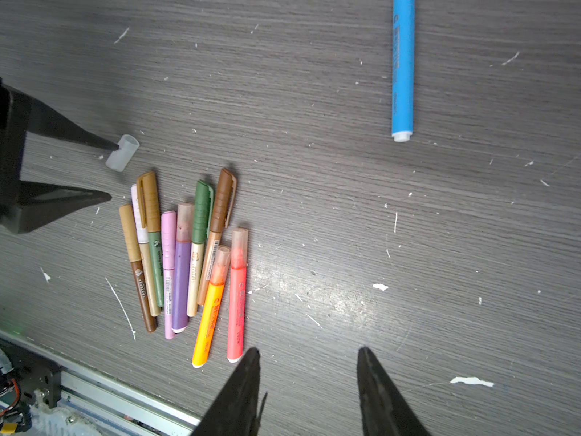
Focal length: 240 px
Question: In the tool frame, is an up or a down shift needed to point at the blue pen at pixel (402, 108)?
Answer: Up.

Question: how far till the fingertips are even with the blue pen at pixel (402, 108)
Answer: Approx. 0.14 m.

